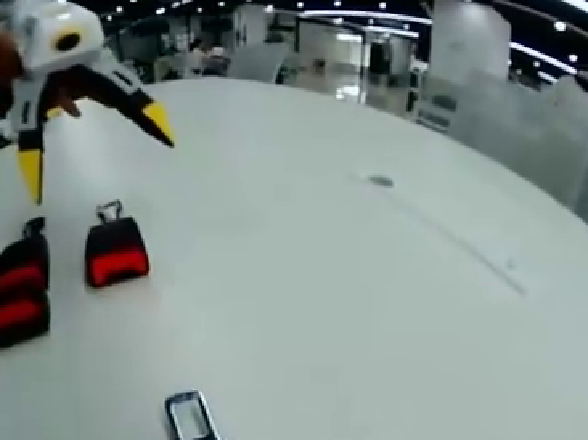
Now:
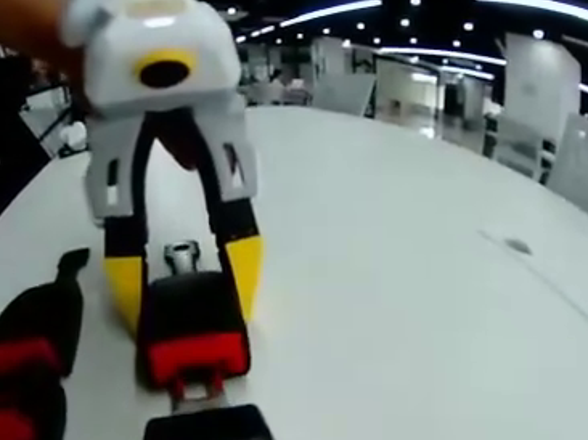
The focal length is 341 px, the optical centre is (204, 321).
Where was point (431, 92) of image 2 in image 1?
[356, 51]
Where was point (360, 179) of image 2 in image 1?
[252, 141]
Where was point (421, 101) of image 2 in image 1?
[346, 60]
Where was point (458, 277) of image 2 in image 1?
[315, 203]
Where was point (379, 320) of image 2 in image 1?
[244, 234]
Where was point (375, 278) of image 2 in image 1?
[245, 210]
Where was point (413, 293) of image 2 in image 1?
[273, 216]
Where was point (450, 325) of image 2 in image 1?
[298, 233]
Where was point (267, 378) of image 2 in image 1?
[167, 271]
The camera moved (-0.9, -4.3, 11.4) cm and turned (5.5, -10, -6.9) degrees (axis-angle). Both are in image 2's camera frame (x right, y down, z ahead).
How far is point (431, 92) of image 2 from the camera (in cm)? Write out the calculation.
Same point in image 1: (356, 51)
Lens distortion: too large to triangulate
Depth by eye ≈ 380.8 cm
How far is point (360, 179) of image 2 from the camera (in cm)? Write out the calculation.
Same point in image 1: (252, 141)
Lens distortion: too large to triangulate
Depth by eye ≈ 40.9 cm
